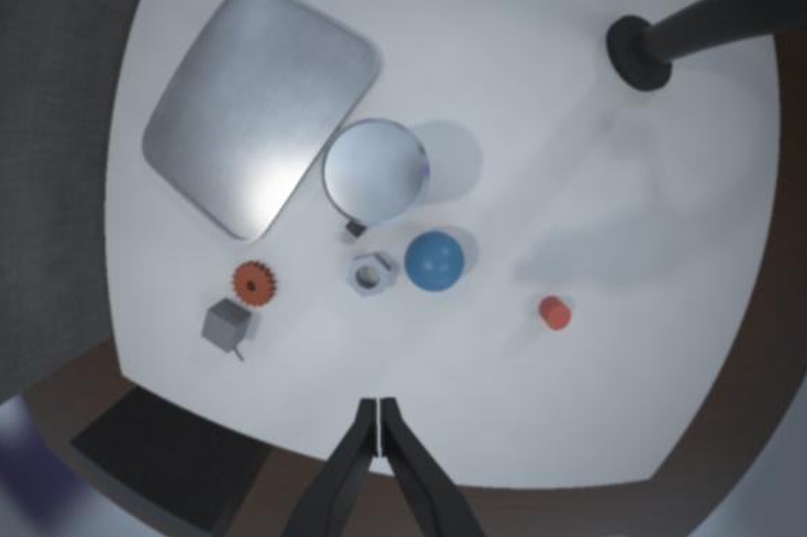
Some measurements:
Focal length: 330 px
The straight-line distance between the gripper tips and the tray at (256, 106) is 32 cm.
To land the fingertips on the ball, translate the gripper 5 cm right, 5 cm up and 15 cm forward.
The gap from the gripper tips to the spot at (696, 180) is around 45 cm.
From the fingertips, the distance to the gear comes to 27 cm.
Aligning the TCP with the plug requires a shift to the left.
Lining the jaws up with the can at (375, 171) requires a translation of 0 cm left and 11 cm up.
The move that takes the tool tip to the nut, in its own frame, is 1 cm left, 1 cm up and 21 cm forward.
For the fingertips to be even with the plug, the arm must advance 20 cm.
